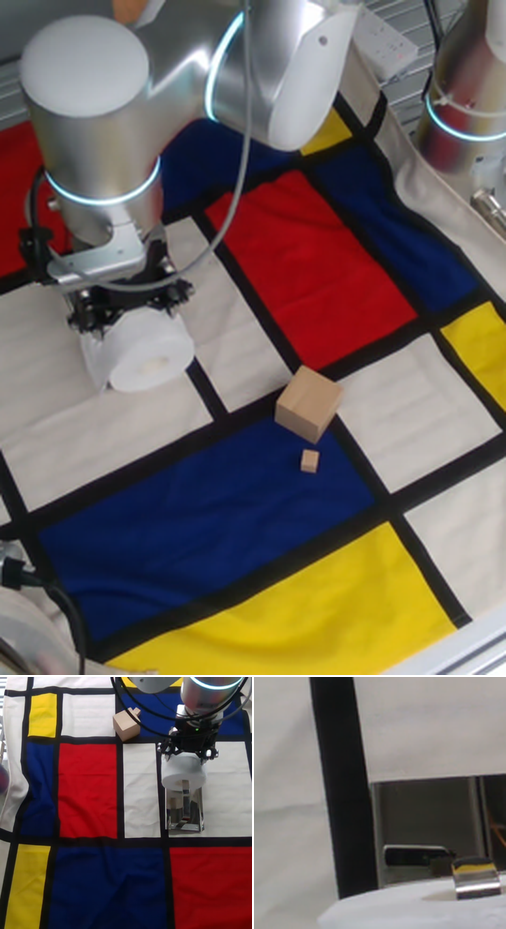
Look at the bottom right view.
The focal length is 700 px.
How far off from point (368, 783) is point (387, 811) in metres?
0.017

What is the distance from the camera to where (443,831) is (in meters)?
0.343

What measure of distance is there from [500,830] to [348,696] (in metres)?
0.099

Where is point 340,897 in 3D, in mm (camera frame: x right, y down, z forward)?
(-19, 46, 348)

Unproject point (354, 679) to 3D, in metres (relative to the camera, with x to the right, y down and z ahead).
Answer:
(-0.012, -0.061, 0.354)

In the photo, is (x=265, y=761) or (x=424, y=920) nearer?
(x=424, y=920)

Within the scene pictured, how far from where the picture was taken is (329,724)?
1.160ft

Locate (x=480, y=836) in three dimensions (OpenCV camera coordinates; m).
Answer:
(0.049, 0.016, 0.341)

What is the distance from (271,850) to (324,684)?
85 millimetres

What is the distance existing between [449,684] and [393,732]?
0.037 metres

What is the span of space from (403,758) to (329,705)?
4.4 centimetres

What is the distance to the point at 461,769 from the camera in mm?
347

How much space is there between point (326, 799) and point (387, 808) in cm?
3.0

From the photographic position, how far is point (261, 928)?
1.148 feet

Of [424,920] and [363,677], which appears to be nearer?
[424,920]

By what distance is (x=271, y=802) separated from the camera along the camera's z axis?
0.354m

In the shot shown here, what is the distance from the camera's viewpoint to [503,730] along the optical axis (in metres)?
0.346

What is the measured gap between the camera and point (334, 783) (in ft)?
1.153

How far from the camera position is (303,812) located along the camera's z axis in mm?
352

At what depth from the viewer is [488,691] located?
1.142 feet
